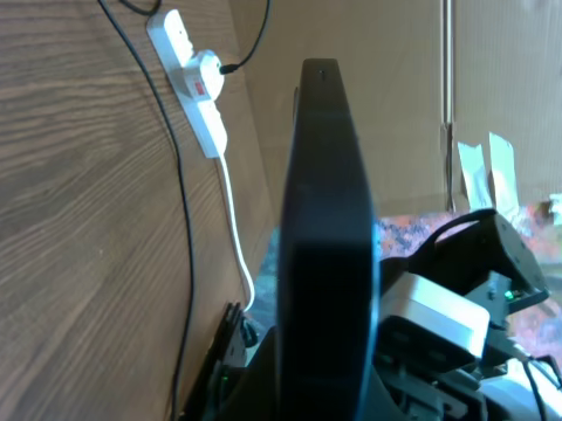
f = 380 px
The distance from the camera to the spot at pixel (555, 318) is 103.4cm.
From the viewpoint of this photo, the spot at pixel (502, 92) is 79.9cm away.
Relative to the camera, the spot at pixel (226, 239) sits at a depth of 64.1cm.
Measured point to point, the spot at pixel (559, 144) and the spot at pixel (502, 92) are 18.4cm apart.
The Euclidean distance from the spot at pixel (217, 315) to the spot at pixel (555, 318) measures 100.2cm.
